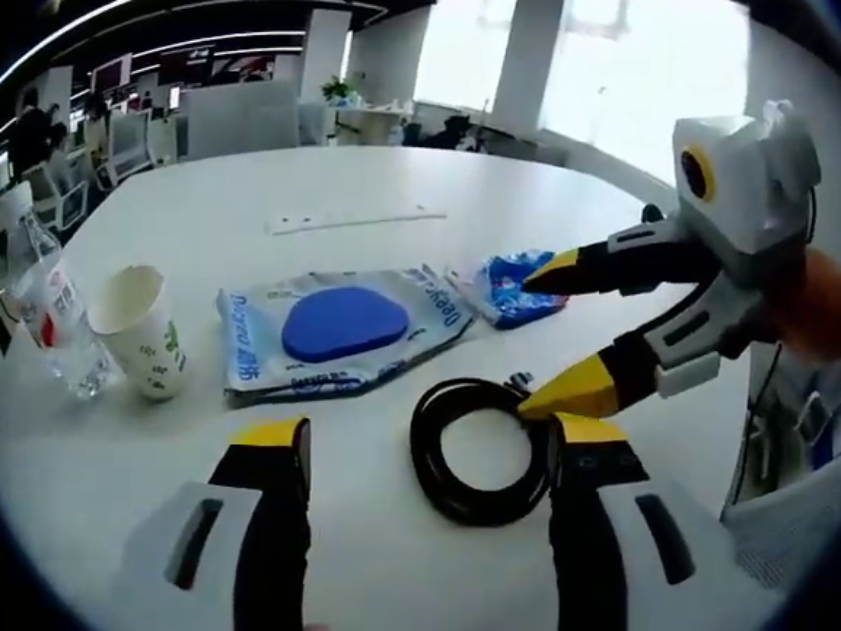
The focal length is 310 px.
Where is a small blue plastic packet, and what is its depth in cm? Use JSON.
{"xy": [491, 287], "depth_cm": 32.2}
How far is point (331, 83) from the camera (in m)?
2.853
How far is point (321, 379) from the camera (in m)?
0.207
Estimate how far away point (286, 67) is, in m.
4.173
